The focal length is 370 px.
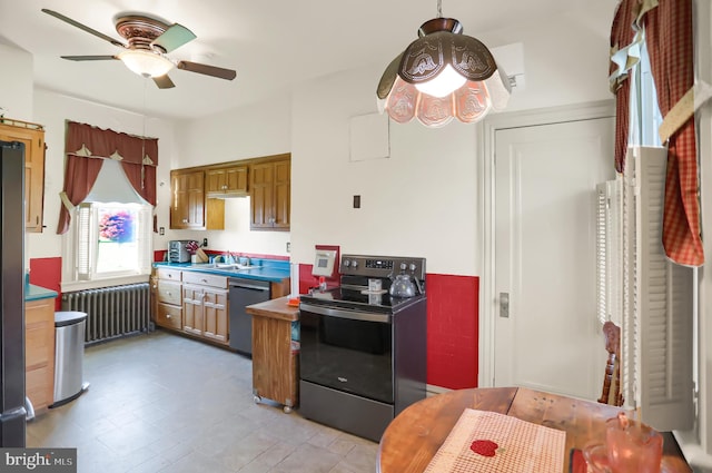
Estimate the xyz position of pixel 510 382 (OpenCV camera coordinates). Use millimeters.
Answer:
(1092, 1033, 2613)

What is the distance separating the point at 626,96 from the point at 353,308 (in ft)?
6.45

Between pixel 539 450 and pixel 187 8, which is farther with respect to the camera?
pixel 187 8

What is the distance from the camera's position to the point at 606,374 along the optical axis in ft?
5.51

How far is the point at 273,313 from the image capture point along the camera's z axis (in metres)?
2.83

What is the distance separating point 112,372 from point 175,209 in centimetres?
235

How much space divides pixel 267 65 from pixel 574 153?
8.40 feet

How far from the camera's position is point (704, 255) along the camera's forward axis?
94 centimetres

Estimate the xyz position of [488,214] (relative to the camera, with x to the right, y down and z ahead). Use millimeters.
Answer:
(951, -159, 2639)

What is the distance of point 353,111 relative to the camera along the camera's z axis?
10.7 feet

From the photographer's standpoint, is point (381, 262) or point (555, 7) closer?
point (555, 7)

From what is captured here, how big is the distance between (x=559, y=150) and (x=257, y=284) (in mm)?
2956

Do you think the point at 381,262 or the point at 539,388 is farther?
the point at 381,262

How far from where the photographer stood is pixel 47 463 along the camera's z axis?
6.40ft

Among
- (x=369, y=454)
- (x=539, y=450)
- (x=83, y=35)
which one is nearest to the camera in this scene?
(x=539, y=450)

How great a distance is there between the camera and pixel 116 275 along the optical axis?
4.62m

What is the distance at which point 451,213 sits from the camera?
280 centimetres

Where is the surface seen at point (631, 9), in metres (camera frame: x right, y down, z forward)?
(1.18, -0.97, 1.58)

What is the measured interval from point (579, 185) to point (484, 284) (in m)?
0.89

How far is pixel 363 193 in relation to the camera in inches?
126

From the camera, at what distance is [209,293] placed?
4.24 metres

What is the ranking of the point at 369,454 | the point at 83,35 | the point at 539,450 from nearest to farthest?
the point at 539,450 < the point at 369,454 < the point at 83,35

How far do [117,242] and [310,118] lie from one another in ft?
10.2
